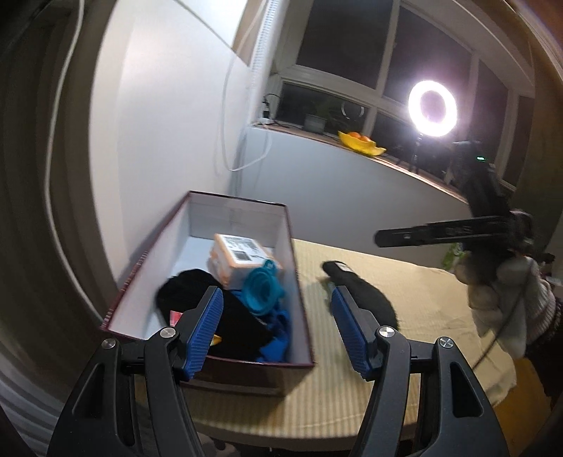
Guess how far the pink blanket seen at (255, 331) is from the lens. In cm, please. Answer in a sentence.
I can't spot any pink blanket.
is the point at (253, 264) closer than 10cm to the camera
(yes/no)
no
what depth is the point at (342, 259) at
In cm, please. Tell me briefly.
44.8cm from the camera.
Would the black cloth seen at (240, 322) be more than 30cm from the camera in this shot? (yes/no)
no
